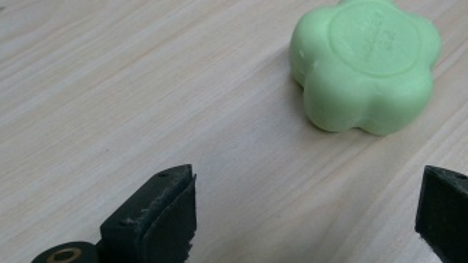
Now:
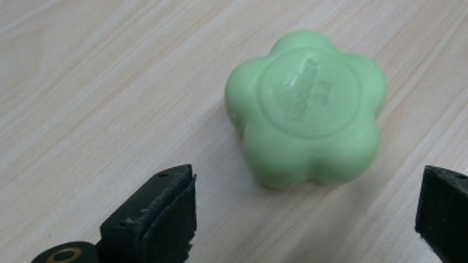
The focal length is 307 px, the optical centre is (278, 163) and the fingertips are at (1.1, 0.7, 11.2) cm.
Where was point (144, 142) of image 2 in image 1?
[203, 79]
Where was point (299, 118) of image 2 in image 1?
[365, 58]
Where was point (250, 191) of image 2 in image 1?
[301, 132]
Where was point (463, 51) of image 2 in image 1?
out of view
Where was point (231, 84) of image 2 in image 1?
[301, 26]
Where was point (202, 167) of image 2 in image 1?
[257, 107]
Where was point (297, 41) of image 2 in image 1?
out of view
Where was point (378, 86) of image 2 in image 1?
[435, 44]
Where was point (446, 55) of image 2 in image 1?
out of view
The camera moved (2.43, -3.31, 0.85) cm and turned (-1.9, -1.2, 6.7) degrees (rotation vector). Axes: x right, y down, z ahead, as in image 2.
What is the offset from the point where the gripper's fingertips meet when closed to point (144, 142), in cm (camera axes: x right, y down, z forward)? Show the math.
In image 1: (203, 79)
Lens distortion: small
Without the rotation = (203, 79) rotated by (1.9, 1.2, -6.7) degrees = (199, 77)
Shift in y = 77 − 142 = -65 px
Pixels from centre = 77 − 163 = -86 px
Depth = (focal length × move down − pixels from centre × move ahead) / shift = (307 × (-3.31) − (-86) × 0.85) / (-65) = (-1016.17 − (-73.1)) / (-65) = -943.07 / (-65) = 14.5 cm
Right of the camera = (x − centre x) × depth / focal length = (144 − 278) × 14.5 / 307 = -6.3 cm
Down from the camera = (y − centre y) × depth / focal length = (142 − 163) × 14.5 / 307 = -1.0 cm
Offset = (right, down, depth) − fingertips = (-6.3, -1.0, 14.5) − (1.1, 0.7, 11.2) = (-7.4, -1.7, 3.3) cm
Between the fingers? no
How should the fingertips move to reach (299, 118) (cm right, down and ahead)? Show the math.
In image 1: (365, 58)
Lens distortion: small
Without the rotation = (365, 58) rotated by (1.9, 1.2, -6.7) degrees = (359, 36)
Shift in y = 36 − 118 = -82 px
Pixels from centre = 36 − 163 = -127 px
Depth = (focal length × move down − pixels from centre × move ahead) / shift = (307 × (-3.31) − (-127) × 0.85) / (-82) = (-1016.17 − (-107.95)) / (-82) = -908.22 / (-82) = 11.1 cm
Right of the camera = (x − centre x) × depth / focal length = (299 − 278) × 11.1 / 307 = 0.8 cm
Down from the camera = (y − centre y) × depth / focal length = (118 − 163) × 11.1 / 307 = -1.6 cm
Offset = (right, down, depth) − fingertips = (0.8, -1.6, 11.1) − (1.1, 0.7, 11.2) = (-0.3, -2.3, -0.1) cm
Between the fingers? no
